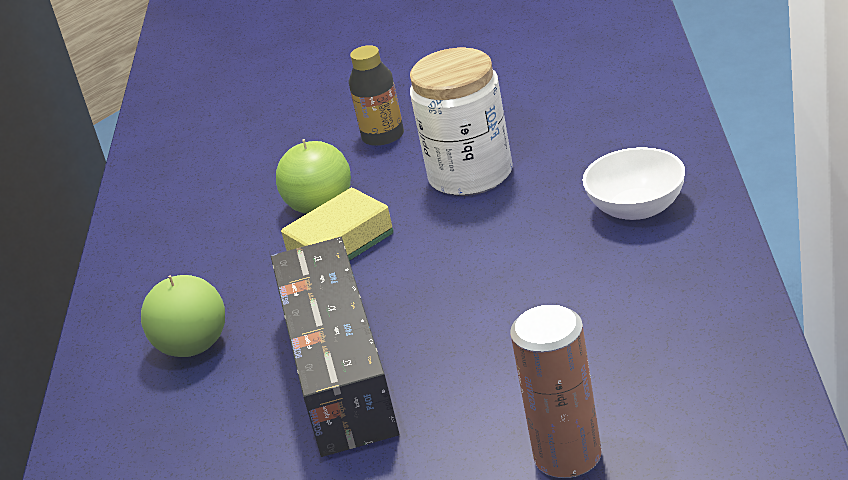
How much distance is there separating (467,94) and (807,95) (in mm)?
849

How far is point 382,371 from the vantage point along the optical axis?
3.969 feet

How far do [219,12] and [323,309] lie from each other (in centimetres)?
80.0

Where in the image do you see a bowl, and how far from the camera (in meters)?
(634,182), 1.473 meters

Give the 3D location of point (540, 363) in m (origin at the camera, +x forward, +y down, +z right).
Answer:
(1.102, 0.089, 0.084)

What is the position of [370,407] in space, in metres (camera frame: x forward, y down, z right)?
(1.222, 0.134, -0.043)

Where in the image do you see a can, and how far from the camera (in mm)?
[556, 390], 1115 mm

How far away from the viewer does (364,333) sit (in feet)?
4.116

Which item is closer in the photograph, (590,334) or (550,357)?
(550,357)

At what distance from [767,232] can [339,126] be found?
1511 mm

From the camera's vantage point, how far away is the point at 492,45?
5.821ft

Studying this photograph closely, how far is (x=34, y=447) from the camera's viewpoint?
1316 mm

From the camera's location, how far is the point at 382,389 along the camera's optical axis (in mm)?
1215

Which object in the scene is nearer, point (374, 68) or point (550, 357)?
point (550, 357)

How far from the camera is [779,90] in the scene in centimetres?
340.6

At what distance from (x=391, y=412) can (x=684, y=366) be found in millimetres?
244

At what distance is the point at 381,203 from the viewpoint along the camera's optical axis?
1475mm

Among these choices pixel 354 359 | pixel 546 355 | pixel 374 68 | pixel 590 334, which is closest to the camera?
pixel 546 355

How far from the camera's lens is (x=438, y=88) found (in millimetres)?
1452
